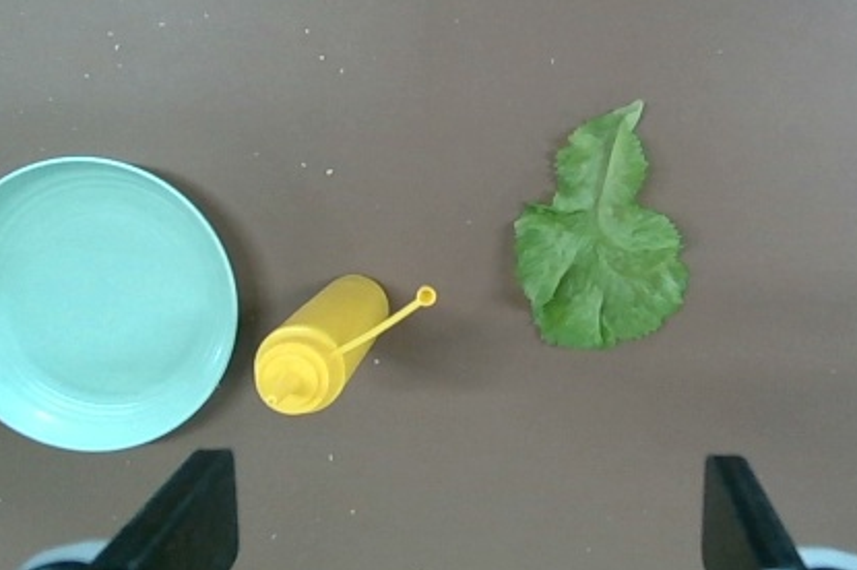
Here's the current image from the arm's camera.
how far is the yellow squeeze bottle away from the gripper tips
(Unit: millimetres)
253 millimeters
how far do I still have to push forward to be even with the leaf
(Unit: millimetres)
363 millimeters
Is the leaf on the left or right of the gripper as seen in the photo?
Right
